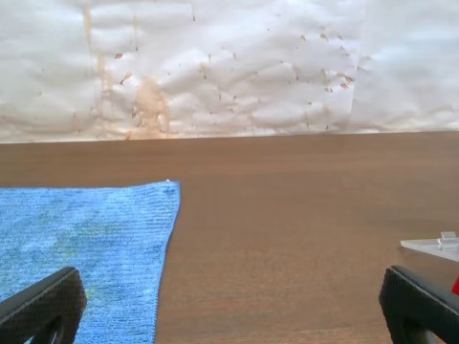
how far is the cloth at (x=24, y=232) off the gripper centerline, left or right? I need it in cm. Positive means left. 25.7
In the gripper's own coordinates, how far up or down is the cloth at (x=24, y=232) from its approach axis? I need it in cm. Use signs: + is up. -15.7
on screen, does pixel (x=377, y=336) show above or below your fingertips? below
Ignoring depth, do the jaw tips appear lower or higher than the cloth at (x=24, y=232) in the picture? lower
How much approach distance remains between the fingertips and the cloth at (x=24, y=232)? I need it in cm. 21.4
